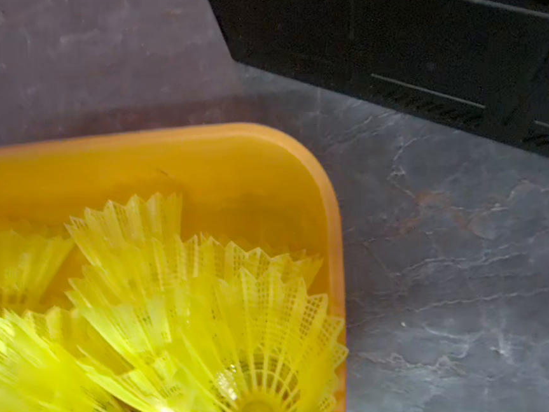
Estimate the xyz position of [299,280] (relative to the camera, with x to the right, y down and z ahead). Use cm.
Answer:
(1.0, 3.0, 18.3)

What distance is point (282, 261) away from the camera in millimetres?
189

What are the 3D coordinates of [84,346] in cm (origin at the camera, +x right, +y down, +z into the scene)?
(-8.5, 5.8, 18.1)

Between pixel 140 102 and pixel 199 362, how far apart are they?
19.6 cm

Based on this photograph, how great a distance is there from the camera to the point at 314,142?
268 mm

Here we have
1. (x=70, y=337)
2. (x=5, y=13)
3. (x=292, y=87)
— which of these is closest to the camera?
(x=70, y=337)

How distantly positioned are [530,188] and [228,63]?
7.68 inches

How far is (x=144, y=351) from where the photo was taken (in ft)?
0.54

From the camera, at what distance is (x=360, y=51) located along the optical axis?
23.1 cm

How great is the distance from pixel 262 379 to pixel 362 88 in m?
0.17

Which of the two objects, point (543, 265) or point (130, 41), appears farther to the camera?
point (130, 41)

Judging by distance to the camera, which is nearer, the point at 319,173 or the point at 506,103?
the point at 319,173

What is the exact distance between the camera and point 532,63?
18.8cm

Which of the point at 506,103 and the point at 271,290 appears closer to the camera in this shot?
the point at 271,290

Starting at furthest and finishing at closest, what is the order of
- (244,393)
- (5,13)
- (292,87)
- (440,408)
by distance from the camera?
(5,13)
(292,87)
(440,408)
(244,393)

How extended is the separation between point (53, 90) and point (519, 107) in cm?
30.3

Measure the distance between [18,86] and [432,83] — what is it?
29.5 centimetres

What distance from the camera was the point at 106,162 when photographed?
22.6 cm

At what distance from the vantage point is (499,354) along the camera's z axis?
0.701 ft

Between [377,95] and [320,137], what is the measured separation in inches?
1.52

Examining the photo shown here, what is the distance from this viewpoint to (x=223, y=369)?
16.6 cm

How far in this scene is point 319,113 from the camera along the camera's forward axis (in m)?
0.27

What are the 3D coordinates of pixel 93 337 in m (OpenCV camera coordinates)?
(-0.081, 0.054, 0.182)
